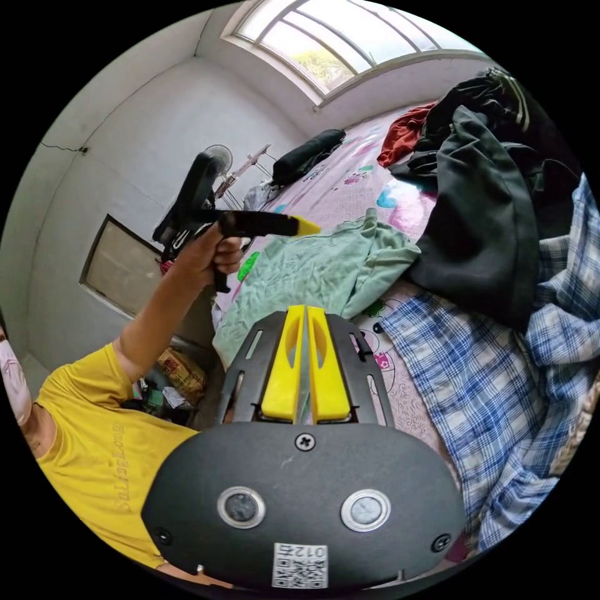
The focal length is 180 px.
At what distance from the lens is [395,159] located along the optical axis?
1.698 feet

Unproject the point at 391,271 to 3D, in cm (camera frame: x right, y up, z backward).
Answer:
(16.4, 6.2, -28.5)

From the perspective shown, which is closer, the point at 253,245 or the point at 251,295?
the point at 251,295

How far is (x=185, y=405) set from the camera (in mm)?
2675

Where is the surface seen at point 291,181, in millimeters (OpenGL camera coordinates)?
(-81, 1251, -1505)

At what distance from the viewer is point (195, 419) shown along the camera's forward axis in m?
2.680

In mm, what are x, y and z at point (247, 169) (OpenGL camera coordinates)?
(-808, 2131, -2185)

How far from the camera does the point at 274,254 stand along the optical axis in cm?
67.6

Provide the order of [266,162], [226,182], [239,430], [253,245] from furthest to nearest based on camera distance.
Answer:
[266,162] > [226,182] > [253,245] > [239,430]

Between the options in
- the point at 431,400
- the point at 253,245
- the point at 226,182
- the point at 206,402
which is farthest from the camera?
the point at 206,402

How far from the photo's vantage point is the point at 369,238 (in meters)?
0.396

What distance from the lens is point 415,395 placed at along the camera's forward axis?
19.7cm

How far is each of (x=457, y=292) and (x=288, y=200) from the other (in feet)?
4.166

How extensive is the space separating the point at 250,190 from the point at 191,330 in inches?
106.05

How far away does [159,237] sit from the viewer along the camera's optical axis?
118.3 centimetres

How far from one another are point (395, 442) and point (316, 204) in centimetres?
89.1

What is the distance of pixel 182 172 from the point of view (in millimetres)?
1931

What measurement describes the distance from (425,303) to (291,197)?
1.272 m

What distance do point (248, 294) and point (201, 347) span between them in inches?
128.03

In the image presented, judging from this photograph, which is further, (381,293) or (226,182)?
(226,182)

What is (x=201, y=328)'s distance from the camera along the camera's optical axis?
3.120 metres

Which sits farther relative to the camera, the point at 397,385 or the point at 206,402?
the point at 206,402

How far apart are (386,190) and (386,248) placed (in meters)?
0.304
